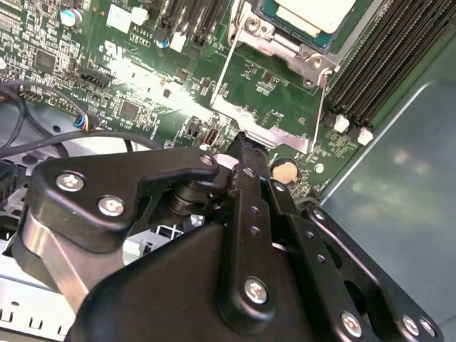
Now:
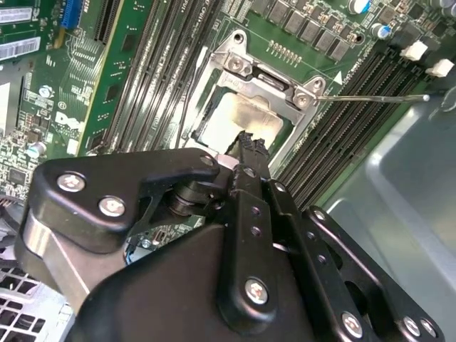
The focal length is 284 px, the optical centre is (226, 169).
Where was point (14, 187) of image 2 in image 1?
[41, 76]
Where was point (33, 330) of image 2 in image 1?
hidden
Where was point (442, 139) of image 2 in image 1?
out of view
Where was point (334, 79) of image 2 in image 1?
out of view
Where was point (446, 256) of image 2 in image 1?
out of view
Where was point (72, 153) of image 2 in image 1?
[112, 26]
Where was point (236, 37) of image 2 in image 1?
out of view
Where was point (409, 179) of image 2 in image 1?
out of view
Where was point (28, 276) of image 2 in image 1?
hidden
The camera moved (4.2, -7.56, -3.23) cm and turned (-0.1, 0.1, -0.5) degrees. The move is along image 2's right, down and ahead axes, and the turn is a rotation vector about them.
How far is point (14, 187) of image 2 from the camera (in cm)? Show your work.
In image 1: (41, 76)
Lens distortion: small
Without the rotation = (41, 76) rotated by (0.1, -0.1, 0.5) degrees = (41, 74)
Parallax in y = 74 - 187 = -113 px
Pixels from centre = 74 - 169 = -95 px
Depth = (focal length * move down - pixels from centre * move ahead) / parallax = (284 * (-7.56) - (-95) * (-3.23)) / (-113) = (-2147.04 - 306.85) / (-113) = -2453.89 / (-113) = 21.7 cm
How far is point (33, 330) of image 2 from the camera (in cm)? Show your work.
In image 1: hidden, so can't triangulate
Depth by eye: about 22.0 cm
